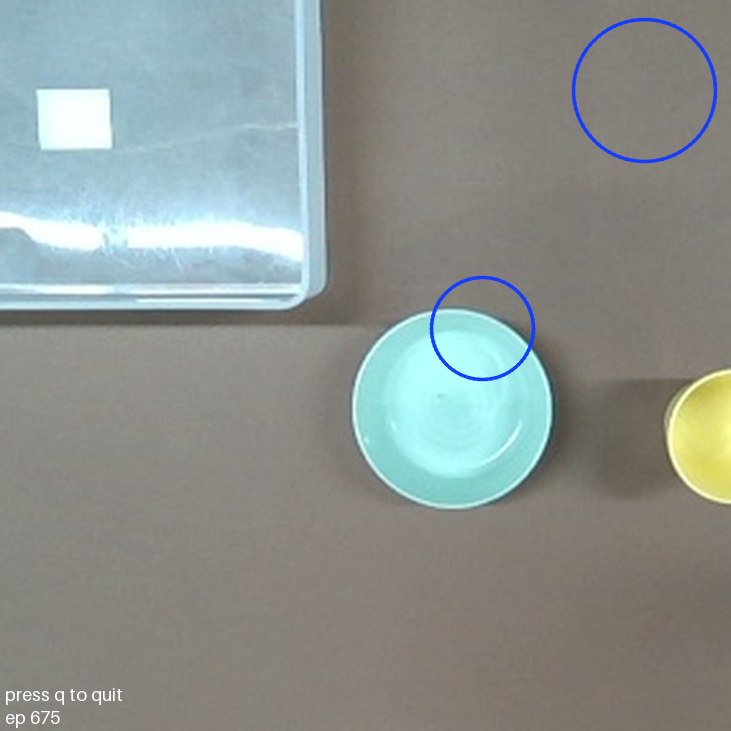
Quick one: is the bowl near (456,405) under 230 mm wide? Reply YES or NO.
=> YES.
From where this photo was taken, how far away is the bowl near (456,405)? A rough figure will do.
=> Close to 637 mm.
